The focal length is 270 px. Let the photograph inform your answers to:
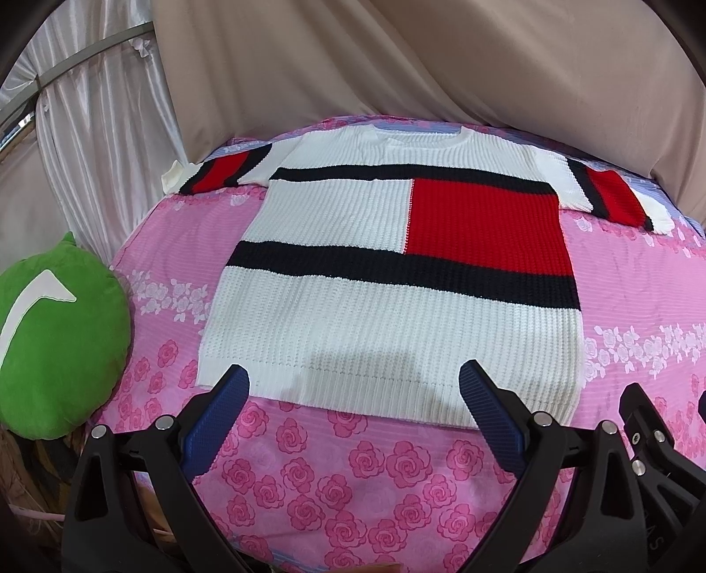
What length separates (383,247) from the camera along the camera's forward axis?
0.989 ft

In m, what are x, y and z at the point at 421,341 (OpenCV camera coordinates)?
(0.061, 0.048, 0.230)

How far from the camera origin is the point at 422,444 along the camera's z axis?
0.19 metres

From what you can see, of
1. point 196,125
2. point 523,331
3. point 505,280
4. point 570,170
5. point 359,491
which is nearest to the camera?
point 359,491

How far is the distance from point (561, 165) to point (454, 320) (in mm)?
414

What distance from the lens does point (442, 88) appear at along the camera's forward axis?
462 millimetres

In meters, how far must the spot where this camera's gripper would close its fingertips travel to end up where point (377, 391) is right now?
0.10

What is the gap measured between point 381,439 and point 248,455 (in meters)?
0.12

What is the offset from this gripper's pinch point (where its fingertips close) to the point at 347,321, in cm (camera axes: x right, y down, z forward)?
(-0.5, -0.3, 12.3)

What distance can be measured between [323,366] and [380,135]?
1.491 feet

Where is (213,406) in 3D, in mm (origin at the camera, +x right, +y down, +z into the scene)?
(-46, 40, 76)

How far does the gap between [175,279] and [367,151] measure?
1.238 feet

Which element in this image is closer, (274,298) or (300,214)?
(274,298)

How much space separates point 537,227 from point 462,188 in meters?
0.12

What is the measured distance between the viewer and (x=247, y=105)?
563mm

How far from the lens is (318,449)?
7.71 inches

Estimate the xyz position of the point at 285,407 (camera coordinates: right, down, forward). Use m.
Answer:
(-0.059, 0.107, 0.219)

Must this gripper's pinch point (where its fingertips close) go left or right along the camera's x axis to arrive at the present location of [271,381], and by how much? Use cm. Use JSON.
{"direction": "left", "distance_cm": 7.1}

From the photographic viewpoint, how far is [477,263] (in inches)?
10.69

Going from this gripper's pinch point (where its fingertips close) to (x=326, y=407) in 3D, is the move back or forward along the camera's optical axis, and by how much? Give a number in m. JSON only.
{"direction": "forward", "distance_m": 0.077}

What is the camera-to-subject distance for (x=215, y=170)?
0.52 meters

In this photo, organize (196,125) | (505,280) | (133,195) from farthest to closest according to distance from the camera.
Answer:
(196,125)
(133,195)
(505,280)

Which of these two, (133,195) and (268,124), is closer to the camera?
(133,195)

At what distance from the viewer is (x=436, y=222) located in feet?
1.03

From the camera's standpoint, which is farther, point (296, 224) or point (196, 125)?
point (196, 125)

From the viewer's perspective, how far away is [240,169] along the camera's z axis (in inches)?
19.06

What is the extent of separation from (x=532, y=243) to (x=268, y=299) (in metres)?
0.32
